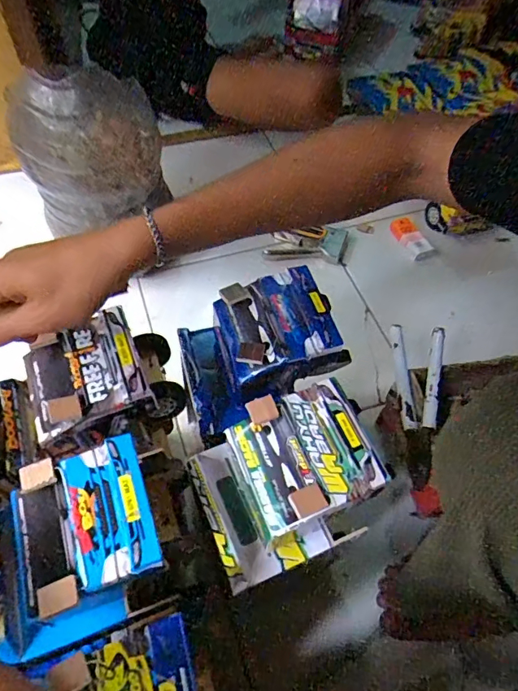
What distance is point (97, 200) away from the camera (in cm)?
69.6

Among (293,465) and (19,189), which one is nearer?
(293,465)

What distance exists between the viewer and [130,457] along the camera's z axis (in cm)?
35.7

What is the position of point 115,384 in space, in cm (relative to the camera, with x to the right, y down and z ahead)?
(-12.3, 3.3, 39.7)

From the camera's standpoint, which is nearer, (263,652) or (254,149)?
(263,652)

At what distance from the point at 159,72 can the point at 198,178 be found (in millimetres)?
221

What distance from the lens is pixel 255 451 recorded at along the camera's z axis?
15.19 inches

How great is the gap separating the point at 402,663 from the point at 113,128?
786mm

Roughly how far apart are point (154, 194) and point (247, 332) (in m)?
0.383

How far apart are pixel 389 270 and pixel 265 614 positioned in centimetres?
64.3

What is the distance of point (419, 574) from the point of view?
2.030 ft

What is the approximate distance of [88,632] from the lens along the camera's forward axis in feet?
1.195

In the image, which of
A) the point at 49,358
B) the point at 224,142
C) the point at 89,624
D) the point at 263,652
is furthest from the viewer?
the point at 224,142

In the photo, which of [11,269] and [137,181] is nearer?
[11,269]

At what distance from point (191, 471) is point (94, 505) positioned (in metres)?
0.095

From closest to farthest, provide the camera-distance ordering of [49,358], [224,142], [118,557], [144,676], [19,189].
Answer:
[144,676]
[118,557]
[49,358]
[19,189]
[224,142]

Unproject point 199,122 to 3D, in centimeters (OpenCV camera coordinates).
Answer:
(-13.9, -52.3, 109.3)

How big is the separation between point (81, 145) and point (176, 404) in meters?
0.399

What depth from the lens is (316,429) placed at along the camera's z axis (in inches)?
15.17

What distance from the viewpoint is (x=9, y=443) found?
0.416 metres

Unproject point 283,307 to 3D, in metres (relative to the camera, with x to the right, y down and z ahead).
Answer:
(0.024, -0.037, 0.453)

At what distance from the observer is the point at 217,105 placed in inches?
39.17

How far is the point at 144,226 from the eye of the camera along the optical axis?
32.3cm
